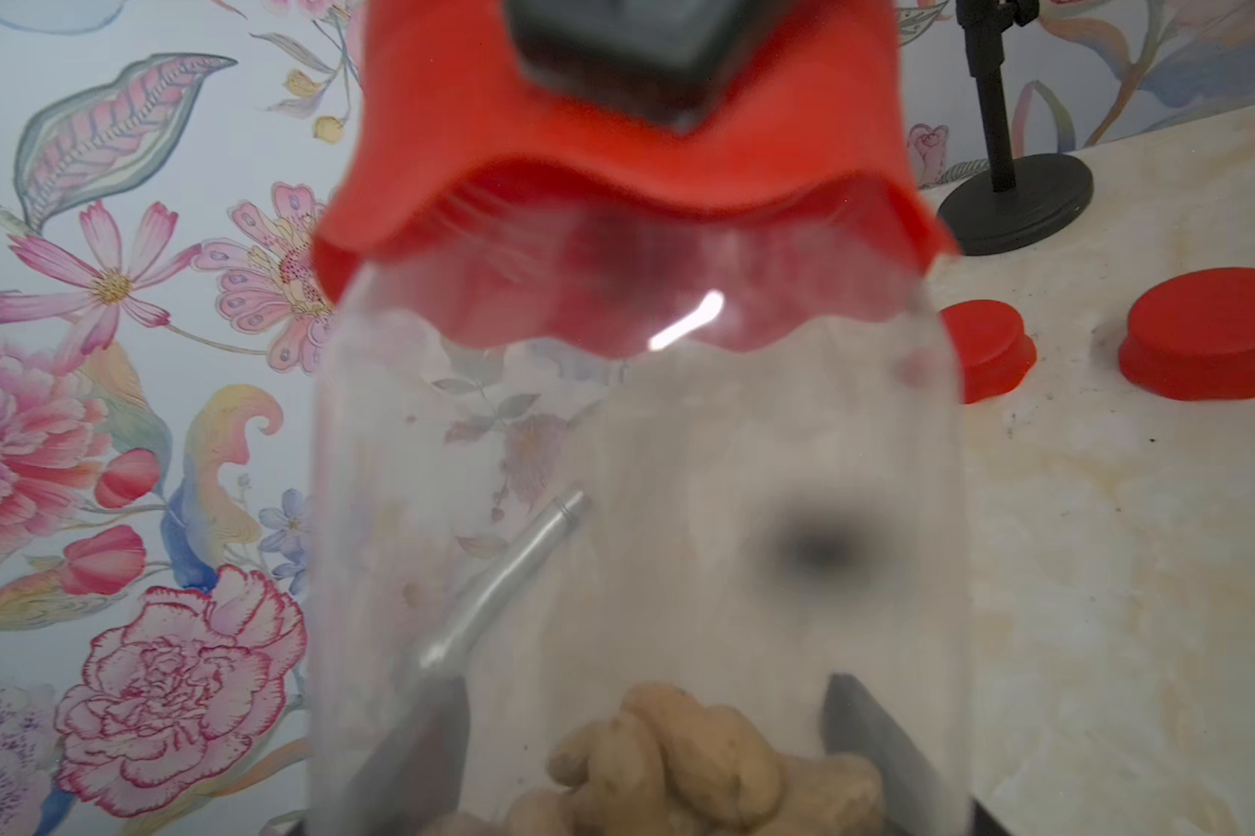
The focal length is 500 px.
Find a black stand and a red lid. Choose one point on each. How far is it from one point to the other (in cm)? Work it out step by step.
Black stand: pixel (1025, 196), depth: about 42.0 cm
Red lid: pixel (1218, 329), depth: about 25.9 cm
Gap across the image: about 13.5 cm
Depth gap = 42.0 - 25.9 = 16.1 cm
Total distance = sqrt(gap across the image^2 + depth gap^2) = sqrt(13.5^2 + 16.1^2) = 21.0 cm
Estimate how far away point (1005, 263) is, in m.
0.407
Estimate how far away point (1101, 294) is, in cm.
34.2
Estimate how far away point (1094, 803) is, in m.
0.199
